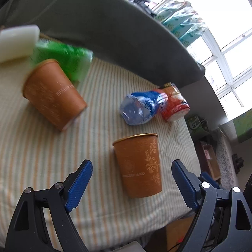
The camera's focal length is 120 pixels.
In this photo, of the orange paper cup at [140, 165] and the spot at [103, 52], the more distant one is the spot at [103, 52].
The camera sees the spot at [110, 137] at a depth of 8.1 inches.
The vector from the spot at [58, 112] to the orange paper cup at [140, 165] has a length of 4.7 inches.
